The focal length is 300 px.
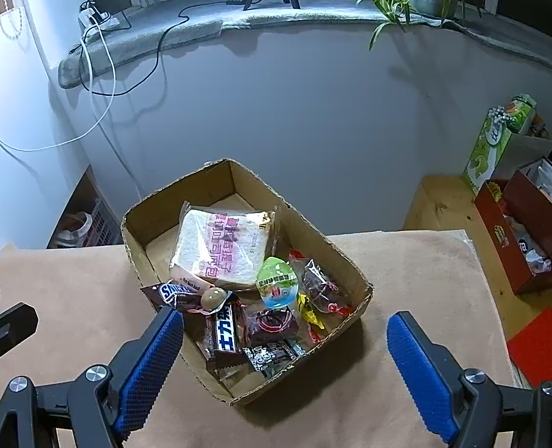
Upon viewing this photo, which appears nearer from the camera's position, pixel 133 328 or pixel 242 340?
pixel 242 340

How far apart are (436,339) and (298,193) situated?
627 millimetres

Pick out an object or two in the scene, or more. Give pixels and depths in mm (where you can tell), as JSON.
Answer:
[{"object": "wrapped bread slice", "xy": [222, 248], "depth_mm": 315}, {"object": "chocolate bar", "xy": [171, 292], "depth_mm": 271}, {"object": "green jelly cup", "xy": [275, 283], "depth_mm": 279}, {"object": "red box", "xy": [542, 239]}, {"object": "small brown ball", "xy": [212, 298], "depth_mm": 285}, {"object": "cardboard box", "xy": [356, 288], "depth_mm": 279}]

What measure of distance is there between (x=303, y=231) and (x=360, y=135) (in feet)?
1.566

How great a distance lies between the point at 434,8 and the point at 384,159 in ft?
1.393

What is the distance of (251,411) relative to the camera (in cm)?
24.7

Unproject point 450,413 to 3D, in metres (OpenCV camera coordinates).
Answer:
(0.047, 0.051, 0.059)

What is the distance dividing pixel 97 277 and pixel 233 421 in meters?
0.258

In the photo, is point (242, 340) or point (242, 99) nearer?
point (242, 340)

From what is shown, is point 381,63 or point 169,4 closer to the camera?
point 381,63

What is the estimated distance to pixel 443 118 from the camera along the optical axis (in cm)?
64.4

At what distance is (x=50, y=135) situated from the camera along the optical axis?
565mm

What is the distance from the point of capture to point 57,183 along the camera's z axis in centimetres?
61.1

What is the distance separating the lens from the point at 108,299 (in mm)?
332

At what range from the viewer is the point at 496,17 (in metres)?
0.783

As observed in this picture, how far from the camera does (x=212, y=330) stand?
269 millimetres

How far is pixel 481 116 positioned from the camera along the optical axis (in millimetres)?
624

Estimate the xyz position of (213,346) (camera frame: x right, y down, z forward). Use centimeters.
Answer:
(-5.7, 11.2, 25.6)
